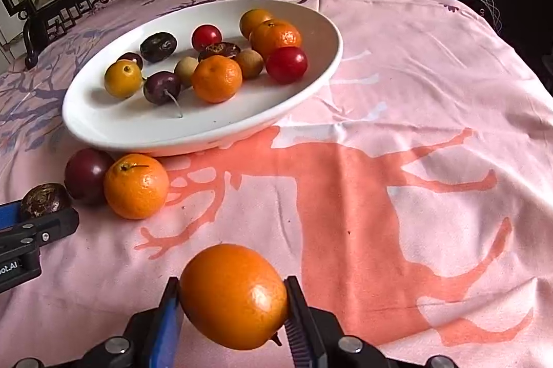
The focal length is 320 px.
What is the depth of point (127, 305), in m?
0.161
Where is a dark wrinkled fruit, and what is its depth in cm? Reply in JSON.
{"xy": [158, 46], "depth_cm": 29.1}
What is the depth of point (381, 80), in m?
0.225
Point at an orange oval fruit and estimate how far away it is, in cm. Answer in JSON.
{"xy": [232, 293], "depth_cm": 10.0}
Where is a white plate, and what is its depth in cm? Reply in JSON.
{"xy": [132, 125], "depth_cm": 24.5}
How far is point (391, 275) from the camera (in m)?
0.139
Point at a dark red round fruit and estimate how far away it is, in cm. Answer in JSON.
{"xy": [286, 64], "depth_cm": 22.0}
